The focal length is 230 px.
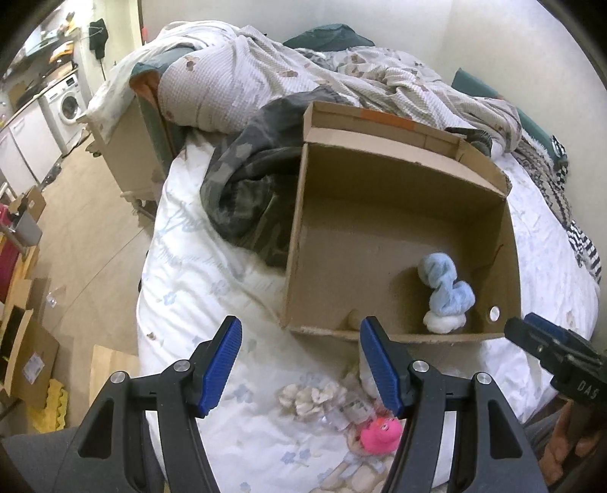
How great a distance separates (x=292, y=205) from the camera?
0.977 ft

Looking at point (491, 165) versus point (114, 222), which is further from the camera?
point (114, 222)

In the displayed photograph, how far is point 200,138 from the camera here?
0.432 metres

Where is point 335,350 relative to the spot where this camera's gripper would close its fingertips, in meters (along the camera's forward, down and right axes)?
(0.113, 0.068, 0.039)

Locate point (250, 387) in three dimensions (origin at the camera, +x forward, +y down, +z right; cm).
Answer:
(21.8, 13.8, -5.3)

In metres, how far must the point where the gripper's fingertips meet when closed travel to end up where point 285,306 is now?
0.047

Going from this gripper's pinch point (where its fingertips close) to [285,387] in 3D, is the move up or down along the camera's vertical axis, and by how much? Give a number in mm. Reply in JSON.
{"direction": "down", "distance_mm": 99}

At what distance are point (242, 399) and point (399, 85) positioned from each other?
687mm

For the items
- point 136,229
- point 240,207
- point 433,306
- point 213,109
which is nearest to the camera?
point 433,306

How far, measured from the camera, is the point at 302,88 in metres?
0.392

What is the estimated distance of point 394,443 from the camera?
170 mm

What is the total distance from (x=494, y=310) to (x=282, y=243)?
306mm

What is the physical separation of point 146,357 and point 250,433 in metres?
0.149

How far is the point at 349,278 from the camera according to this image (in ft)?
0.936

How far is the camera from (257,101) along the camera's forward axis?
0.375 m

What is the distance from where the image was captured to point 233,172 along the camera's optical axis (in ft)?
0.919

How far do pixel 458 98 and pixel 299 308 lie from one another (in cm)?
95.5

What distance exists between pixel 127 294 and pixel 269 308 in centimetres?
80.8

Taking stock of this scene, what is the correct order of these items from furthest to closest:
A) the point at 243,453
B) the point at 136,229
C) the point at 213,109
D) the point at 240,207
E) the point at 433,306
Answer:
the point at 136,229 → the point at 213,109 → the point at 240,207 → the point at 433,306 → the point at 243,453

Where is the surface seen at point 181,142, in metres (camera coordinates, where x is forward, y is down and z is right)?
(0.438, -0.264, -0.273)

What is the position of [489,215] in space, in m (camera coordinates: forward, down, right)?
(0.256, -0.062, 0.276)

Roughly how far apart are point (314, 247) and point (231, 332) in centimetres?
20.6

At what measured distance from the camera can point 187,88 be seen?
0.313 metres

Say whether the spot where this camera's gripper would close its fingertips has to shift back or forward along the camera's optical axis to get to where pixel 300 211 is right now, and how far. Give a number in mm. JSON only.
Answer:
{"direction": "forward", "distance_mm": 74}

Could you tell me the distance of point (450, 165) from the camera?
266 mm

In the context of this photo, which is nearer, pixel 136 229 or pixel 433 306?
pixel 433 306

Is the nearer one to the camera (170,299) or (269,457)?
(269,457)
